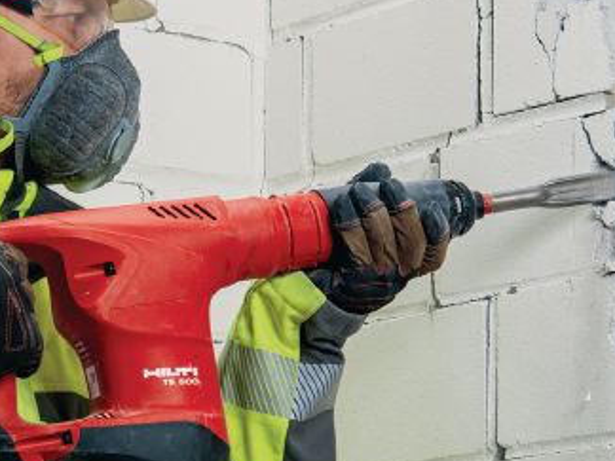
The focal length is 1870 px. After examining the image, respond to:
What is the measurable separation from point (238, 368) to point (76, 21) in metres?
0.51

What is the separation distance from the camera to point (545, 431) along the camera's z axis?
2.55 metres

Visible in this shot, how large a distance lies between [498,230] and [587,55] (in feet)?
0.91

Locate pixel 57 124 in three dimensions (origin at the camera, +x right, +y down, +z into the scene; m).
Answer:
(-0.32, -0.14, 2.40)

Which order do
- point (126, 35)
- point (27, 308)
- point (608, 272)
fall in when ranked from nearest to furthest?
point (27, 308) < point (608, 272) < point (126, 35)

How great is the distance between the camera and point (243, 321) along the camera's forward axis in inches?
97.1

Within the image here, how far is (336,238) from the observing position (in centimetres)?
232

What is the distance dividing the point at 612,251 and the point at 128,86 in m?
0.68

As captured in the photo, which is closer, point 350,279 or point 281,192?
point 350,279

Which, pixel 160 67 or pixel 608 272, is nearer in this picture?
pixel 608 272

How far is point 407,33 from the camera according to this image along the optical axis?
2.89 meters

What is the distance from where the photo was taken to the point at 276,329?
2.45 m

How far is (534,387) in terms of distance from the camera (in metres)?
2.58

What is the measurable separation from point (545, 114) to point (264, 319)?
52cm

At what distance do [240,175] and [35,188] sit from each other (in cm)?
69

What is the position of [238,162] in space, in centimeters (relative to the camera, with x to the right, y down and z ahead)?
(-12, -11, 311)

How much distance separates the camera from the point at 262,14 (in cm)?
319

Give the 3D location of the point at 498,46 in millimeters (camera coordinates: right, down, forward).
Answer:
(277, -267, 2718)

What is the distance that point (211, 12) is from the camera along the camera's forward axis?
313 cm

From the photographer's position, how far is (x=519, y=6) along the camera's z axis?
269cm

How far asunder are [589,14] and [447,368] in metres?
0.55

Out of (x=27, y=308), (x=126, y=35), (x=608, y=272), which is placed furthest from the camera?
(x=126, y=35)

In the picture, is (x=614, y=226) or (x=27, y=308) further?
(x=614, y=226)
